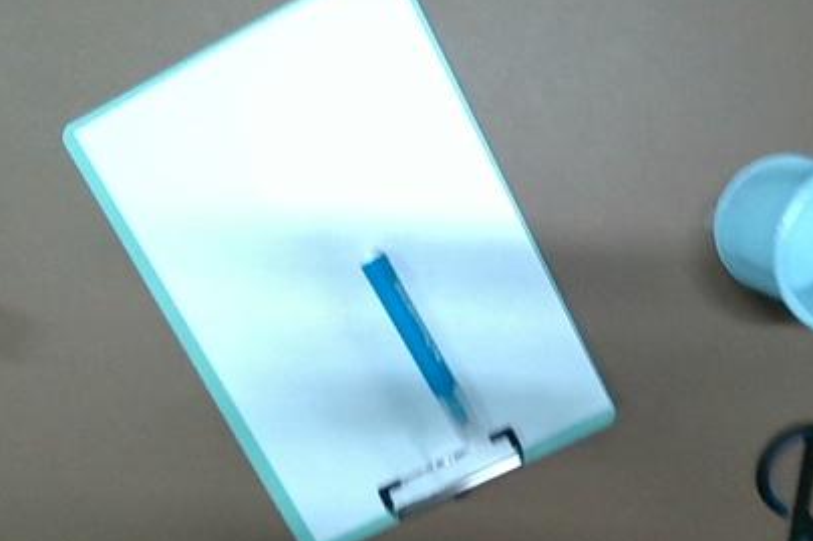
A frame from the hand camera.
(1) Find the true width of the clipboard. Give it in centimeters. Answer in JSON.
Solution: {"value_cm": 22.1}
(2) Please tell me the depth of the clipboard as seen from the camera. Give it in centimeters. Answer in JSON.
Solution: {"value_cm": 46.9}
